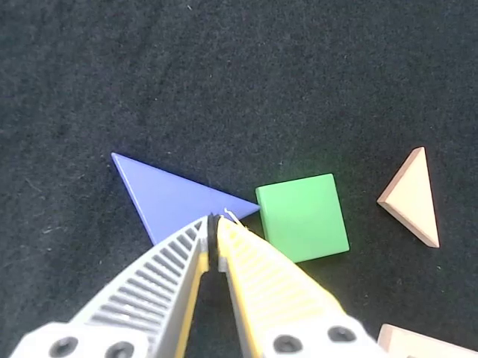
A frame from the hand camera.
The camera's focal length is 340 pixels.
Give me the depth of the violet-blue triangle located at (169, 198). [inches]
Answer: 5.5 inches
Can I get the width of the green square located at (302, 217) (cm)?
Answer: 3.6 centimetres
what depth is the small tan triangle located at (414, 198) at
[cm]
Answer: 15.9 centimetres
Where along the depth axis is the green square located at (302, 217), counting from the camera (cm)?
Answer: 14.7 centimetres
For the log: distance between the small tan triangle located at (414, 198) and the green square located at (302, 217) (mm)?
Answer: 56 millimetres
